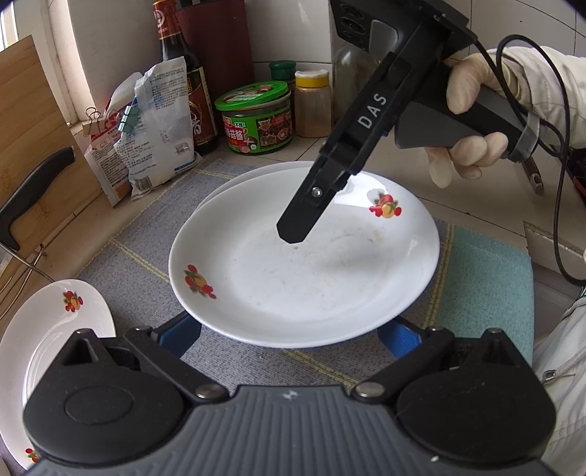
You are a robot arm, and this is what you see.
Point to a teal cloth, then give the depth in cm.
(487,293), 18.2 centimetres
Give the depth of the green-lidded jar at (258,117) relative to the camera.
around 31.5 centimetres
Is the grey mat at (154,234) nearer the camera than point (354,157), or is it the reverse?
point (354,157)
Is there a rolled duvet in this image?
no
